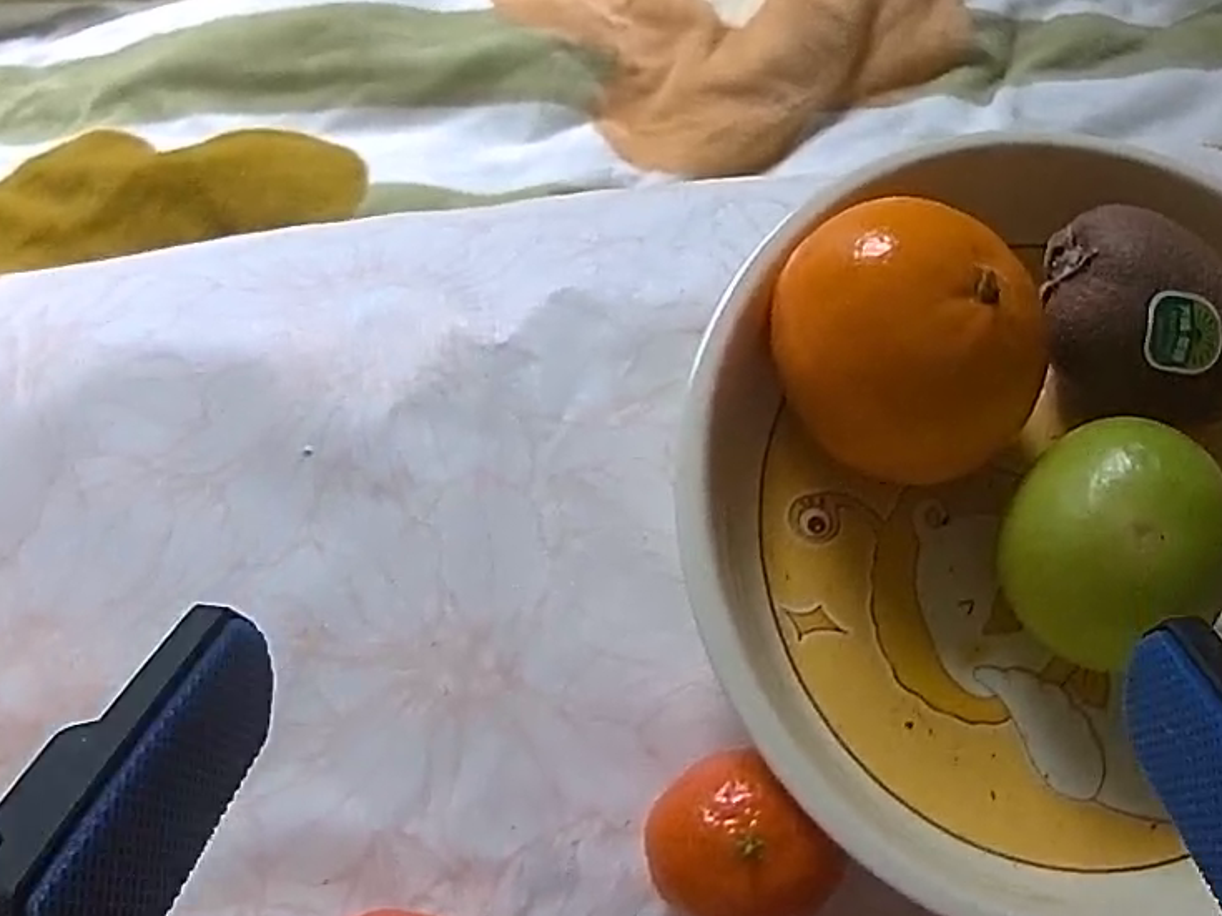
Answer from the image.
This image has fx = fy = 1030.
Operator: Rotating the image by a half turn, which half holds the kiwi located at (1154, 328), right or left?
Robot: left
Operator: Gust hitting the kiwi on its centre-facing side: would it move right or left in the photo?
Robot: right
